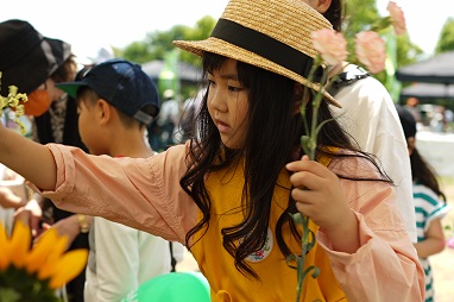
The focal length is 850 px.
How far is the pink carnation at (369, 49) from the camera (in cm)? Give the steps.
Edge pixels: (371, 30), (371, 73)
Real size ≈ 7.4 cm
Size in the image = 73 - 30 = 43 px
Depth = focal length × real size / size in the image = 850 × 7.4 / 43 = 146.3 cm
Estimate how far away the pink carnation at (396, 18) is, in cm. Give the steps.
Edge pixels: (392, 1), (401, 35)
Real size ≈ 6.5 cm
Size in the image = √((401 - 392)² + (35 - 1)²) = 35 px
Depth = focal length × real size / size in the image = 850 × 6.5 / 35 = 157.9 cm
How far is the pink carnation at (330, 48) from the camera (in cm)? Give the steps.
Edge pixels: (332, 29), (332, 67)
Real size ≈ 6.4 cm
Size in the image = 67 - 29 = 38 px
Depth = focal length × real size / size in the image = 850 × 6.4 / 38 = 143.2 cm
